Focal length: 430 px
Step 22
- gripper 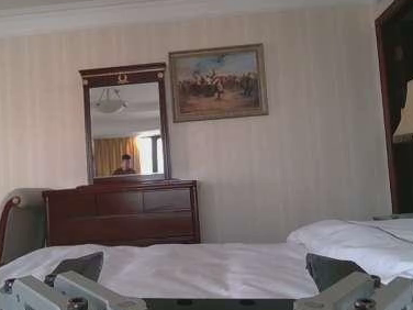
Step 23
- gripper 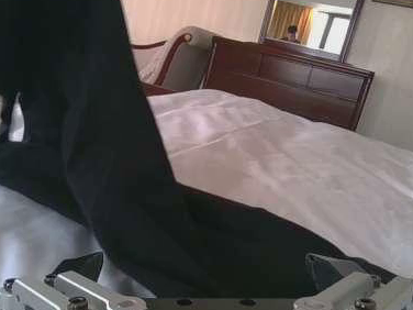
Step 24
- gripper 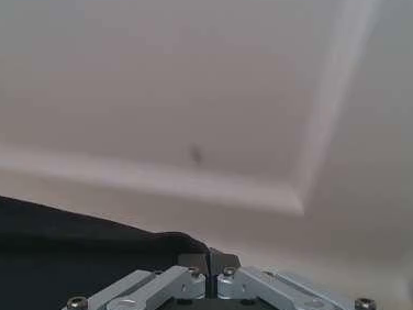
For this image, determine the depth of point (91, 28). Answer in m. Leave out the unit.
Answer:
1.9
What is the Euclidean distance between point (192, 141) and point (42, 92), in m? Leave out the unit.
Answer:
0.9
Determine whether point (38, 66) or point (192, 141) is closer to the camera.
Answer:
point (38, 66)
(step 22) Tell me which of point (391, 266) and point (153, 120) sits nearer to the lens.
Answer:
point (391, 266)
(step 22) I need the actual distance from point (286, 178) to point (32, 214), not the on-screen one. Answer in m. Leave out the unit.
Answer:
2.0
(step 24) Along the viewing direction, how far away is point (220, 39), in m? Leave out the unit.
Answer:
1.8
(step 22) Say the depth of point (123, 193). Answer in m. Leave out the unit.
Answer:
3.1
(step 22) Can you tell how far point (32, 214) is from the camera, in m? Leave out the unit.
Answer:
3.1
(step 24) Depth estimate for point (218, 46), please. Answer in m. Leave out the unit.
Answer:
1.9
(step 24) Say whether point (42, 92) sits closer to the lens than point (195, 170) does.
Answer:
Yes.
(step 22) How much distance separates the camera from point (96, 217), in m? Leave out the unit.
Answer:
3.1
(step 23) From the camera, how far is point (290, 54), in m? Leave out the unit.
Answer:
3.0
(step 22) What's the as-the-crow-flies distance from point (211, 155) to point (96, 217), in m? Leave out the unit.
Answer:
1.1
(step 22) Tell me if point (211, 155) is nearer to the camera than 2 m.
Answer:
No.
